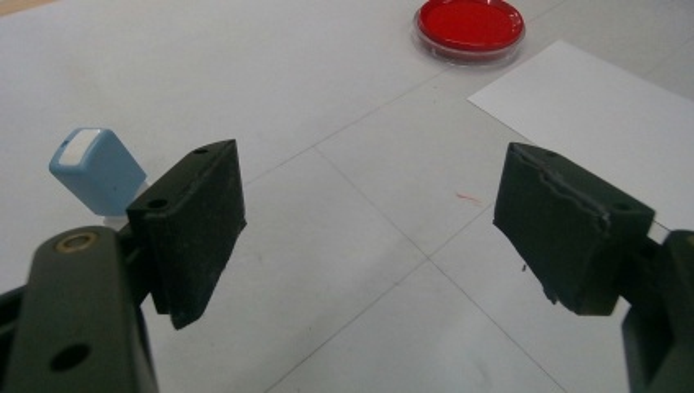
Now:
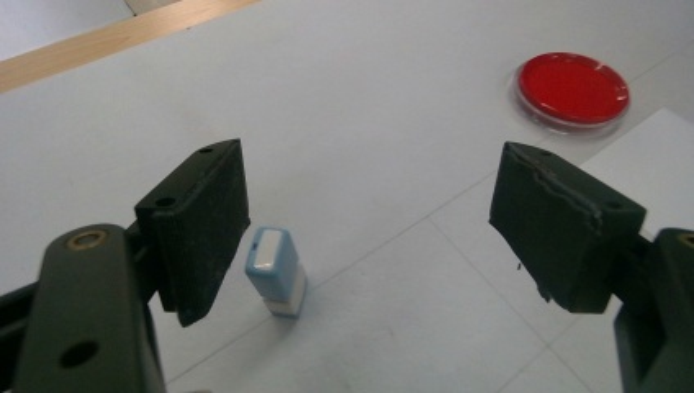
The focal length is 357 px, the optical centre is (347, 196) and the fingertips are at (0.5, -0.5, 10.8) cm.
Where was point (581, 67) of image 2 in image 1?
[477, 4]
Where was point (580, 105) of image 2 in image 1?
[478, 36]
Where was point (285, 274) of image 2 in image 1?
[102, 175]
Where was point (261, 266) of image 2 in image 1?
[66, 161]
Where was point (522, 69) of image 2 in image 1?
[421, 11]
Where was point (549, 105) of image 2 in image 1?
[449, 39]
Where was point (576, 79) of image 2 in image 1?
[473, 14]
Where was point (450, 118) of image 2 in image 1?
[349, 58]
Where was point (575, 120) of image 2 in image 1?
[474, 50]
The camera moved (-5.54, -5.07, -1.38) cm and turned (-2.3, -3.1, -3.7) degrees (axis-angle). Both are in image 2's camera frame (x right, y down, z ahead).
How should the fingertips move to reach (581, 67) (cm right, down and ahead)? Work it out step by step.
In image 1: (477, 4)
Lens distortion: small
With the camera's turn undone = (477, 4) rotated by (2.3, 3.1, 3.7) degrees = (516, -10)
Parallax in y = -10 − 67 = -77 px
Pixels from centre = -10 − 196 = -206 px
Depth = (focal length × move down − pixels from centre × move ahead) / parallax = (357 × (-5.07) − (-206) × (-1.38)) / (-77) = (-1809.99 − 284.28) / (-77) = -2094.27 / (-77) = 27.2 cm
Right of the camera ≈ 18.2 cm
Down from the camera ≈ -9.9 cm
Offset = (right, down, depth) − fingertips = (18.2, -9.9, 27.2) − (0.5, -0.5, 10.8) = (17.7, -9.4, 16.4) cm
Between the fingers? no
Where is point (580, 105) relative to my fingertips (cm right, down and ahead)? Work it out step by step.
In image 1: (478, 36)
Lens distortion: small
With the camera's turn undone = (478, 36) rotated by (2.3, 3.1, 3.7) degrees = (514, 24)
Parallax in y = 24 − 105 = -81 px
Pixels from centre = 24 − 196 = -172 px
Depth = (focal length × move down − pixels from centre × move ahead) / parallax = (357 × (-5.07) − (-172) × (-1.38)) / (-81) = (-1809.99 − 237.36) / (-81) = -2047.35 / (-81) = 25.3 cm
Right of the camera ≈ 16.7 cm
Down from the camera ≈ -6.5 cm
Offset = (right, down, depth) − fingertips = (16.7, -6.5, 25.3) − (0.5, -0.5, 10.8) = (16.2, -6.0, 14.5) cm
Between the fingers? no
